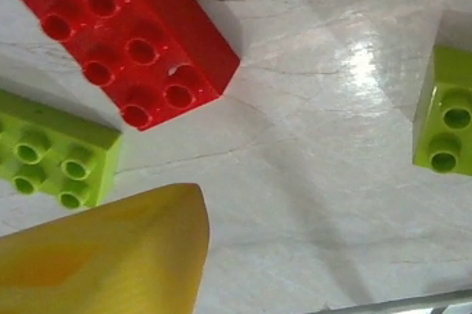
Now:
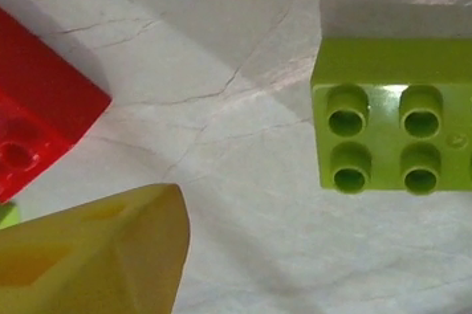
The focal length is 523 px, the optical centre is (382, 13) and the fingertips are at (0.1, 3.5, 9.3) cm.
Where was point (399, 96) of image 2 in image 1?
out of view
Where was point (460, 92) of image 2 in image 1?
out of view
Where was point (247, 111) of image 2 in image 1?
[350, 92]
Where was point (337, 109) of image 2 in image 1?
[455, 106]
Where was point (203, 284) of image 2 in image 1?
[260, 226]
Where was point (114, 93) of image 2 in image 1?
[244, 57]
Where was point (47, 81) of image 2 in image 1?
[203, 38]
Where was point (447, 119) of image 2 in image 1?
out of view
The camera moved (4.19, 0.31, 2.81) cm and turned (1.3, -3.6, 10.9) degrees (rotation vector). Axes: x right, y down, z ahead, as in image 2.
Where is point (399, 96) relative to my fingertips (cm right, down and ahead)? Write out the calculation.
In image 1: out of view, so can't triangulate
Depth ~ 11.2 cm
Right of the camera = (x - centre x) * depth / focal length = (399 - 382) * 11.2 / 523 = 0.4 cm
Down from the camera = (y - centre y) * depth / focal length = (96 - 13) * 11.2 / 523 = 1.8 cm
From the fingertips = (right, down, depth) - fingertips = (0.4, 1.8, 11.2) - (0.1, 3.5, 9.3) = (0.3, -1.7, 1.9) cm
Between the fingers? no
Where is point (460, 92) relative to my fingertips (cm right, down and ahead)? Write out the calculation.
In image 1: out of view, so can't triangulate
Depth ~ 11.1 cm
Right of the camera = (x - centre x) * depth / focal length = (460 - 382) * 11.1 / 523 = 1.7 cm
Down from the camera = (y - centre y) * depth / focal length = (92 - 13) * 11.1 / 523 = 1.7 cm
From the fingertips = (right, down, depth) - fingertips = (1.7, 1.7, 11.1) - (0.1, 3.5, 9.3) = (1.6, -1.8, 1.8) cm
Between the fingers? no
